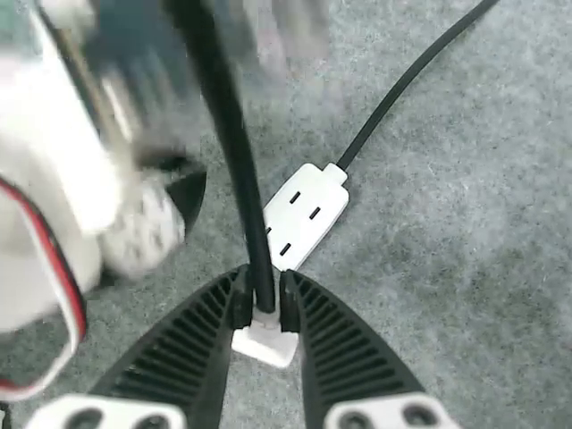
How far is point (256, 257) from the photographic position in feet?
0.389

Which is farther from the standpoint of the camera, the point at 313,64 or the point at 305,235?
the point at 313,64

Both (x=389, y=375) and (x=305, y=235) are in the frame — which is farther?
(x=305, y=235)

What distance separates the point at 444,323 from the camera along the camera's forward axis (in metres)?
0.202

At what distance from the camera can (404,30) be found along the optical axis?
0.719 ft

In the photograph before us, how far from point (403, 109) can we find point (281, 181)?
7.6cm

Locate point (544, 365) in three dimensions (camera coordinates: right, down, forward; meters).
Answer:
(0.123, 0.074, 0.198)

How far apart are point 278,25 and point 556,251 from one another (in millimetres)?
187

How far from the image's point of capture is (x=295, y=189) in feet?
0.633

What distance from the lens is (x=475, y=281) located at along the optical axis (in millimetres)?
204

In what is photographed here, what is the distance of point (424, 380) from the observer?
0.200m

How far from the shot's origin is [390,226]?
0.683 feet

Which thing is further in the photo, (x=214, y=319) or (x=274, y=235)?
(x=274, y=235)

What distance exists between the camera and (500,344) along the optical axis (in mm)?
200

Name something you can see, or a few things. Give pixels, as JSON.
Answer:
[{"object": "plug", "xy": [265, 347]}]

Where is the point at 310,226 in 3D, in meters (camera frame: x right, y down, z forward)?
(0.007, 0.006, 0.190)

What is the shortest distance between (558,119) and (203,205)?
0.628 ft
